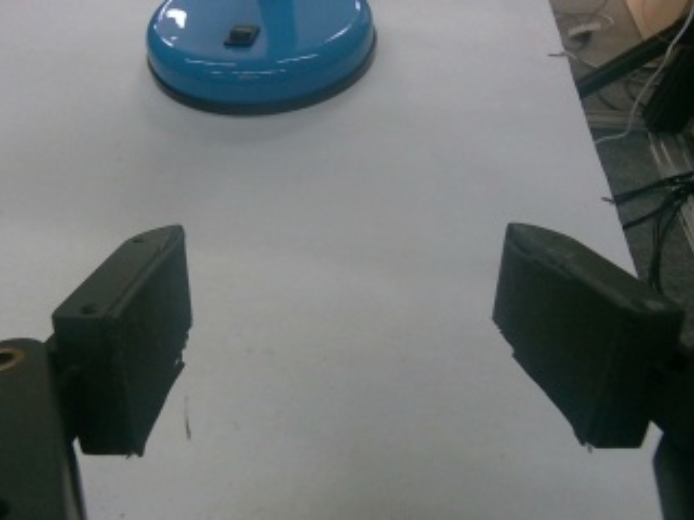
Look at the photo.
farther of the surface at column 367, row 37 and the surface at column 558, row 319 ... the surface at column 367, row 37
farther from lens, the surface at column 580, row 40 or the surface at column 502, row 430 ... the surface at column 580, row 40
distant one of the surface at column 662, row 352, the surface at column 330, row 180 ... the surface at column 330, row 180
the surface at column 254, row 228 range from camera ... 210 millimeters
